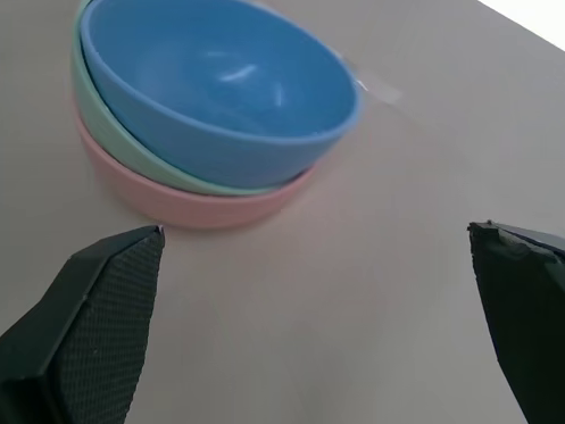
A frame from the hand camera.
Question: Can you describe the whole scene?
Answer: Three bowls, coloured blue, green and pink, are nested together near the top left of a plain greyish surface. Two dark gripper fingers reach in from the lower left and the right, and the space between them is empty. A bright white area shows in the top right corner.

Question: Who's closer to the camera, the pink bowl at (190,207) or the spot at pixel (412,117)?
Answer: pink bowl at (190,207)

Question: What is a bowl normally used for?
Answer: A bowl is normally used for holding, serving or mixing food.

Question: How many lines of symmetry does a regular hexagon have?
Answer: A regular hexagon has six lines of symmetry.

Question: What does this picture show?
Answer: It shows a stack of three nested bowls on a plain pale surface, with a dark gripper's fingers at the edges of the view.

